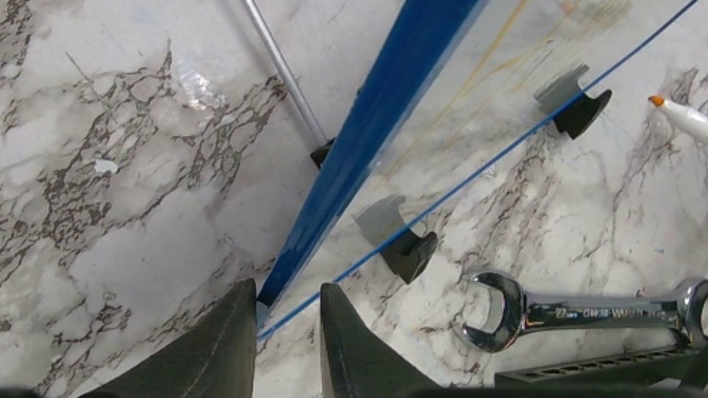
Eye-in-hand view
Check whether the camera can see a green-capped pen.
no

Locate a silver wrench and estimate the distance from the camera (cm).
(588, 307), 32 cm

